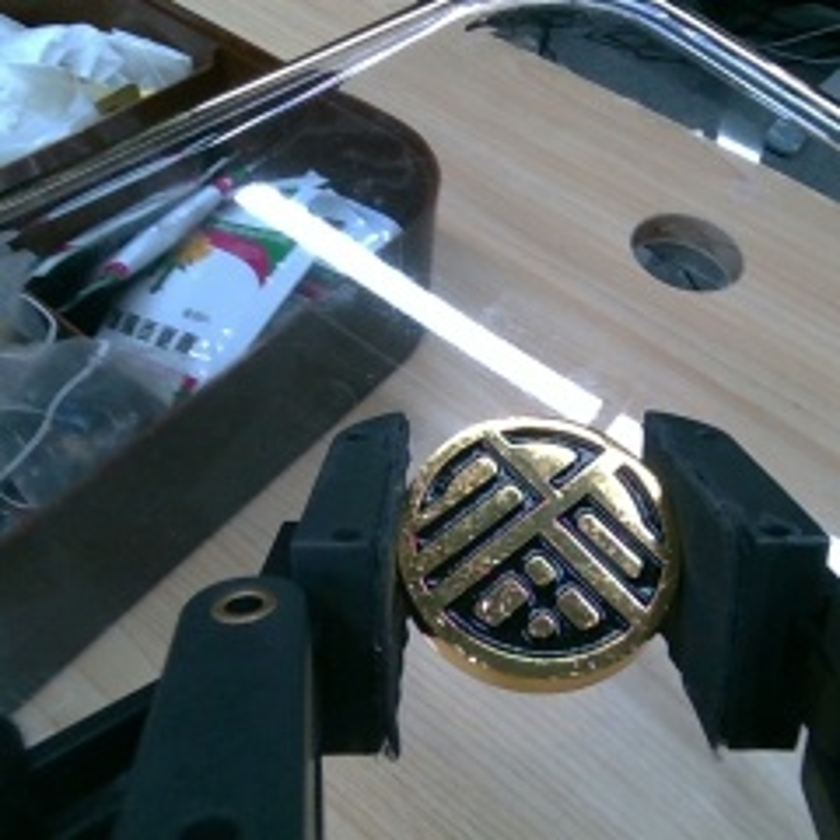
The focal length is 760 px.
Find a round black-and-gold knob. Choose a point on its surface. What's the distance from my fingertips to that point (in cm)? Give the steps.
Where the fingertips would meet: pixel (520, 478), depth ~ 11.2 cm
Round black-and-gold knob: pixel (537, 530), depth ~ 8.8 cm
Forward = object depth - fingertip depth = 8.8 - 11.2 = -2.4 cm
Right of the fingertips ~ 0.0 cm
Down from the fingertips ~ 0.4 cm
Distance = sqrt(forward**2 + right**2 + down**2) = sqrt((-2.4)**2 + 0.0**2 + 0.4**2) = 2.4 cm
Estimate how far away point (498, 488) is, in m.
0.091
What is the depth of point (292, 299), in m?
0.229
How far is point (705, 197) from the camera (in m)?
0.358
